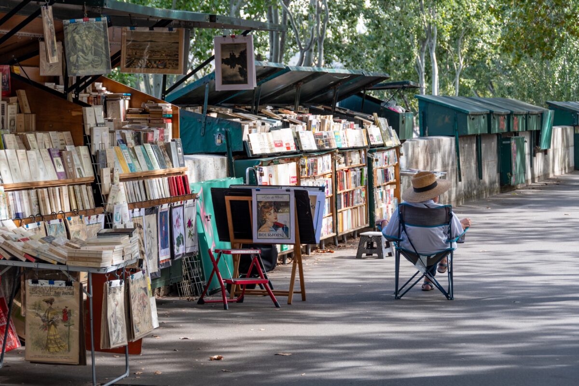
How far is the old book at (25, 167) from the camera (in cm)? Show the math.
Edge pixels: (20, 149), (27, 182)
Real size ≈ 29.3 cm
Apparent size = sqrt((27 - 20)^2 + (182 - 149)^2) = 34 px
Focal length ≈ 1690 px
Distance = focal length * real size / apparent size = 1690 * 29.3 / 34 = 1456.4 cm
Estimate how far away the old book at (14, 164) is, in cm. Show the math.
Edge pixels: (10, 149), (18, 182)
Real size ≈ 29.9 cm
Apparent size = sqrt((18 - 10)^2 + (182 - 149)^2) = 34 px
Distance = focal length * real size / apparent size = 1690 * 29.9 / 34 = 1486.2 cm
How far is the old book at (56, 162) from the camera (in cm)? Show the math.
Edge pixels: (53, 148), (63, 179)
Real size ≈ 30.3 cm
Apparent size = sqrt((63 - 53)^2 + (179 - 148)^2) = 33 px
Distance = focal length * real size / apparent size = 1690 * 30.3 / 33 = 1551.7 cm
